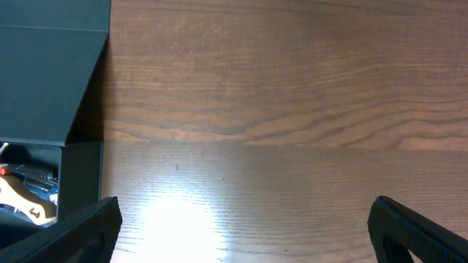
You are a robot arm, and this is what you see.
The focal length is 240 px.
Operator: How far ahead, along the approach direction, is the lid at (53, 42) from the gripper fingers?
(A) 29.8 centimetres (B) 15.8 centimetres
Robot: A
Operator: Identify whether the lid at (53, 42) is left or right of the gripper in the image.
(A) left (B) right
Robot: A
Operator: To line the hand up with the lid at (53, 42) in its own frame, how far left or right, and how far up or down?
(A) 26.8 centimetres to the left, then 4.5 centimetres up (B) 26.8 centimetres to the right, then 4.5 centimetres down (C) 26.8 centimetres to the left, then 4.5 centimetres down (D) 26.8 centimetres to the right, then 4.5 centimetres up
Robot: A
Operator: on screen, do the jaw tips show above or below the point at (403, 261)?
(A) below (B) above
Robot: B
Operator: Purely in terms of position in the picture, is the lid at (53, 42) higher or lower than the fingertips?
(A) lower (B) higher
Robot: B
